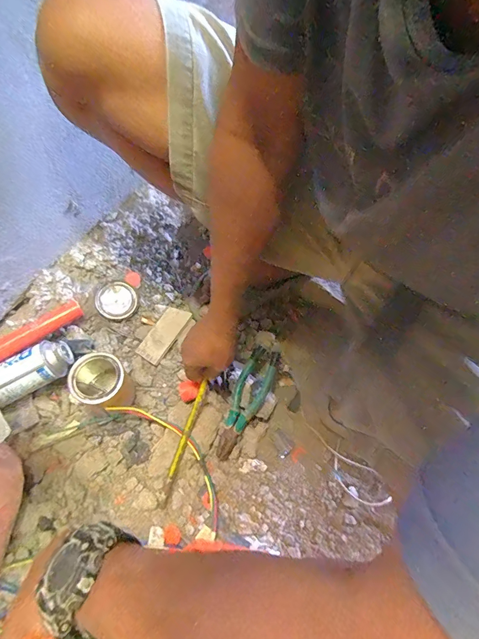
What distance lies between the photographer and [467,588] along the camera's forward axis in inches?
3.93

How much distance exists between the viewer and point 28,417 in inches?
24.84

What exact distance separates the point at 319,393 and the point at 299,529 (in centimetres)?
22.3

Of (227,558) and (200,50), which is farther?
(200,50)

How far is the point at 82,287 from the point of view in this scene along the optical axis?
27.22 inches

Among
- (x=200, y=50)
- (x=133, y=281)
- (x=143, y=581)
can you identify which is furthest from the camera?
(x=133, y=281)

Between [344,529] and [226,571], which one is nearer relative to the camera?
[226,571]

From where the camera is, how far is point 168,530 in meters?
0.57

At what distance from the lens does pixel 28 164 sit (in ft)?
1.72

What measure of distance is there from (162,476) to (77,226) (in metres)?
0.46

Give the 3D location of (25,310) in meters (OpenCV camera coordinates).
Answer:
(-0.396, -0.017, 0.673)

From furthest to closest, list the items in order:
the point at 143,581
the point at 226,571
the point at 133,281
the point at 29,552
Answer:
the point at 133,281 > the point at 29,552 > the point at 143,581 > the point at 226,571

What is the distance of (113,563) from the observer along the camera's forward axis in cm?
25.5

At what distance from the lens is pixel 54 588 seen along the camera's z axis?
24.7 centimetres

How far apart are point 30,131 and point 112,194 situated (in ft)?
0.63

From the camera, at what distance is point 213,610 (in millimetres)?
179

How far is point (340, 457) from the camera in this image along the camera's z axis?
636 millimetres

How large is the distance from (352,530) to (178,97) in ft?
2.14

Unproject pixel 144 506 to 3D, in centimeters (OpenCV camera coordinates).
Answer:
(-15.4, 30.3, 59.0)

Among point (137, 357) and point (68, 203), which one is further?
point (137, 357)

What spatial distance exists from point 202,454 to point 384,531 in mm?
318

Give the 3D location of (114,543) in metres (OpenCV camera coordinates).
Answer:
(-0.092, 0.164, 0.267)

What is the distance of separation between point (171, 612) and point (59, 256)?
619 millimetres
